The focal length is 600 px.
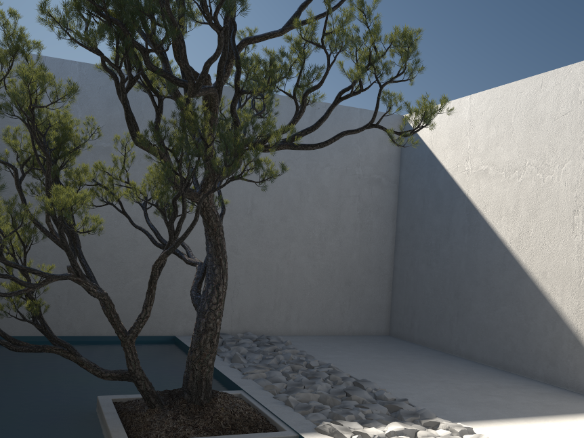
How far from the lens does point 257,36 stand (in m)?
3.29

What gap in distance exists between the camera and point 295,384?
4384mm

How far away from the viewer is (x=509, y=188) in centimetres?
576

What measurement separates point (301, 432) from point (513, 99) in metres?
3.99

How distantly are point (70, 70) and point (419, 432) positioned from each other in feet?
15.6

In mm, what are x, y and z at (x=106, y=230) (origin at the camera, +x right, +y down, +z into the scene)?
(-1909, 116, 6139)

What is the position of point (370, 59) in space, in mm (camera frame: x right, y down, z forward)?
(391, -790, 3017)

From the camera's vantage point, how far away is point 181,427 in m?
3.26

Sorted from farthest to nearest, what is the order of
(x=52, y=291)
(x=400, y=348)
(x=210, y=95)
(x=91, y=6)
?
(x=400, y=348)
(x=52, y=291)
(x=210, y=95)
(x=91, y=6)

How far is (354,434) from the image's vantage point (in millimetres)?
3376

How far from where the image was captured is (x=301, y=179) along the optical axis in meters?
7.01

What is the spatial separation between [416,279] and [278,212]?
1.80 metres

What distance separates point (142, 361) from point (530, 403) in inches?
126

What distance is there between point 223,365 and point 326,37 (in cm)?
323

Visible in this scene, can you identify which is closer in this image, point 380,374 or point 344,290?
point 380,374

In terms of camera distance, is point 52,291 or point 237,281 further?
point 237,281

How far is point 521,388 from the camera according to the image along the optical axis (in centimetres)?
487

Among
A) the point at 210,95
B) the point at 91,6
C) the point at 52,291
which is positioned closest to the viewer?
the point at 91,6

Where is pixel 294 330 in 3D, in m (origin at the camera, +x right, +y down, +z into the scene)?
(0.03, 1.30, 6.95)

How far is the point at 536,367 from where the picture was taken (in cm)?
527

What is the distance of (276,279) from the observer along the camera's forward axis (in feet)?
22.5

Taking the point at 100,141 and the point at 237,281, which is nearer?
the point at 100,141

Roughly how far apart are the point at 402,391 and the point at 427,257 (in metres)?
2.60
